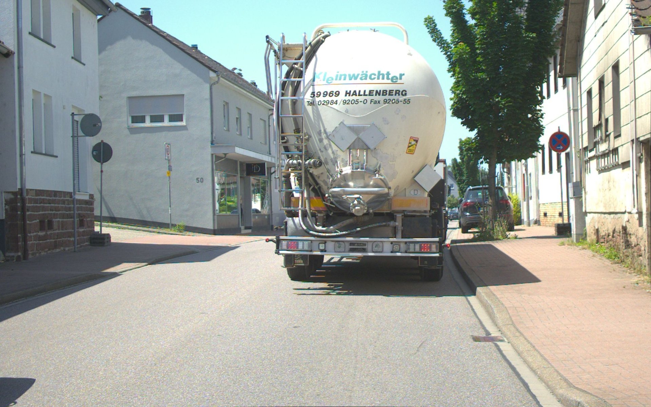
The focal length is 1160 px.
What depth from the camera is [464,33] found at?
31517 mm

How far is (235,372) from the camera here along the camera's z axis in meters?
9.66

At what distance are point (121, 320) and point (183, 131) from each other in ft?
114

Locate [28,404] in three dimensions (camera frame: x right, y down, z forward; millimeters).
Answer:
(-2125, 1472, 8378)

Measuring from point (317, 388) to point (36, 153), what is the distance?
18.7 meters

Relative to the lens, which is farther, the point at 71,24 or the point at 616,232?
the point at 71,24

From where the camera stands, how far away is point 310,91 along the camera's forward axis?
16.2 meters

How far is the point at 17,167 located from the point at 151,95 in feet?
75.2

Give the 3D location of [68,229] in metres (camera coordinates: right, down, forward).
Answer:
(-6.44, 0.77, 29.38)

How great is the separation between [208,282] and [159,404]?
37.3 ft

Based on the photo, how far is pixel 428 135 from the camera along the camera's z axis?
16.2m

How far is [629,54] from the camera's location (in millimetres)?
19048

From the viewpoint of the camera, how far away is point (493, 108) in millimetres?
29449

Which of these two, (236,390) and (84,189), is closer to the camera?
(236,390)

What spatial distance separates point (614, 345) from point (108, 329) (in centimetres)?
549

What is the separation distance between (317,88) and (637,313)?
556 centimetres

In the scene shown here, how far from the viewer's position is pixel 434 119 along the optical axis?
53.3 ft

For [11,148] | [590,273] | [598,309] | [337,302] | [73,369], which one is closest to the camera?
[73,369]

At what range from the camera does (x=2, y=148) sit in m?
25.3

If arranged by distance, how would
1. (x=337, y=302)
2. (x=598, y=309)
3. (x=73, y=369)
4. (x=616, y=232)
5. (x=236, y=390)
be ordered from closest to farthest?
(x=236, y=390)
(x=73, y=369)
(x=598, y=309)
(x=337, y=302)
(x=616, y=232)

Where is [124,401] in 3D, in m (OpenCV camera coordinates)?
(-1.42, 1.44, 8.32)

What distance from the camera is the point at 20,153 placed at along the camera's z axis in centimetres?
2583

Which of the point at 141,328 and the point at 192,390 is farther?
the point at 141,328
